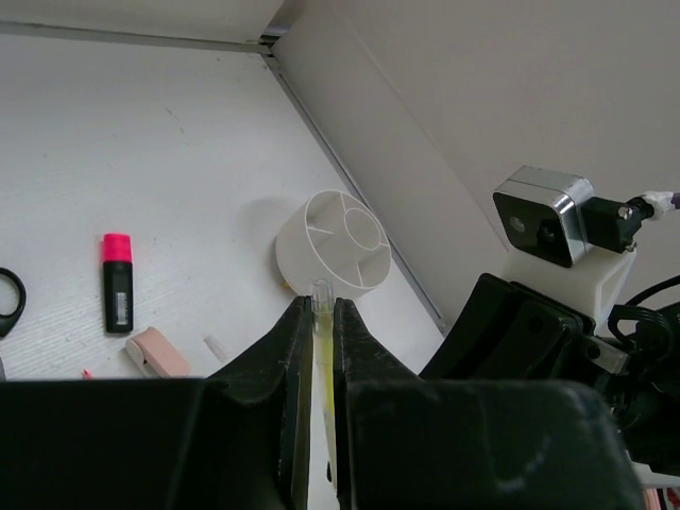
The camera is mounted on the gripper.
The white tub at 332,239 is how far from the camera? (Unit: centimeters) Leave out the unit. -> 54.1
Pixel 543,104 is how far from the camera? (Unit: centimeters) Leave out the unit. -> 63.2
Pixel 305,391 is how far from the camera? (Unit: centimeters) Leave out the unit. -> 9.7
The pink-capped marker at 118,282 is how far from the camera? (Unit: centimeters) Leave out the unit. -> 41.6
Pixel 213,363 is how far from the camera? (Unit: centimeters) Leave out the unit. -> 45.7
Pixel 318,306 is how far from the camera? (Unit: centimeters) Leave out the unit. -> 13.8
